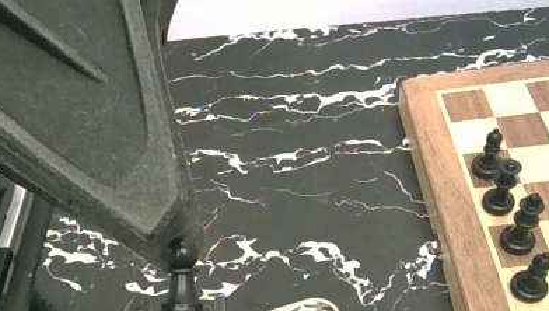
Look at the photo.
Depth estimate for the spot at <181, 156>, please.
A. 32 cm
B. 13 cm
C. 8 cm
D. 21 cm
B
the spot at <391, 35> or the spot at <387, 299> nearer to camera
A. the spot at <391, 35>
B. the spot at <387, 299>
B
Which has the larger distance to the camera, the spot at <462, 128> or the spot at <465, 244>?
A. the spot at <465, 244>
B. the spot at <462, 128>
B
Can you tell how far the spot at <432, 261> is from the camera?
A. 41 cm
B. 84 cm
A
